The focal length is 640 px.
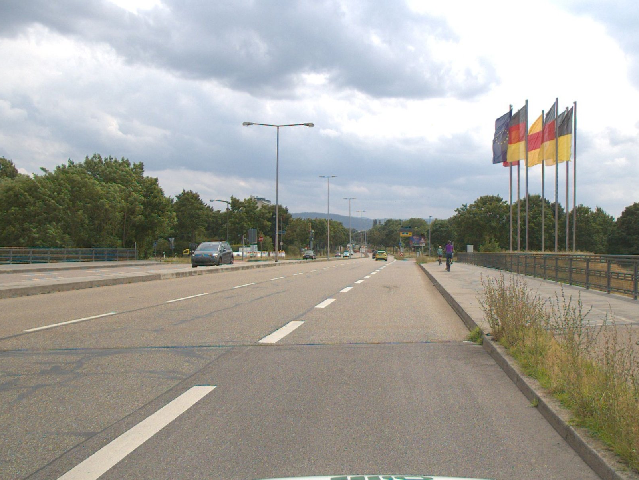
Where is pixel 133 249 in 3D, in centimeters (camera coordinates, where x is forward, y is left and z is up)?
(6429, 1826, -87)

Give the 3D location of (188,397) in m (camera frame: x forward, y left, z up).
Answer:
(6.43, 1.29, -1.48)

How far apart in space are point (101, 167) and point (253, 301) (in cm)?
5169

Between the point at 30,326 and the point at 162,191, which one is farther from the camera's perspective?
the point at 162,191

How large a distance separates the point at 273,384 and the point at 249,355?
179 centimetres

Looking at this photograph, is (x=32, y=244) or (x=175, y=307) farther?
(x=32, y=244)

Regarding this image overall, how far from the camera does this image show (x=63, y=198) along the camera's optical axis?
173 feet

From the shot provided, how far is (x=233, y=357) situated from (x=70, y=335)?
10.3 ft

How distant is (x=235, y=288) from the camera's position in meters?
21.8

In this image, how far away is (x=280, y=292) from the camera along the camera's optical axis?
2059 centimetres

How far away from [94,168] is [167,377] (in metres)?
60.8

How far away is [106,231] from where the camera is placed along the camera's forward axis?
57.3 metres

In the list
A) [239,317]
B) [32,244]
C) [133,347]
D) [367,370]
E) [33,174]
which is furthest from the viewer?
[33,174]

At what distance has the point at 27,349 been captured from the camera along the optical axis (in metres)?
8.86

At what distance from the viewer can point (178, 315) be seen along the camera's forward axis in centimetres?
1320

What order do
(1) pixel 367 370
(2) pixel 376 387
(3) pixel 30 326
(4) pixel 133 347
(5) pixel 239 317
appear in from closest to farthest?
(2) pixel 376 387
(1) pixel 367 370
(4) pixel 133 347
(3) pixel 30 326
(5) pixel 239 317

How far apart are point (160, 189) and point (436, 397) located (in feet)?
199

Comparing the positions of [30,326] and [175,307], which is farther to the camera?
[175,307]

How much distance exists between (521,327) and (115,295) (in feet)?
40.7

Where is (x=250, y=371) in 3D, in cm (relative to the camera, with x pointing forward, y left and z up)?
(770, 81, -148)

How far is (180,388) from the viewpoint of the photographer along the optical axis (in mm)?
6854

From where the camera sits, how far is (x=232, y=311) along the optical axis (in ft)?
47.0

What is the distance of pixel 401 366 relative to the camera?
26.9 ft
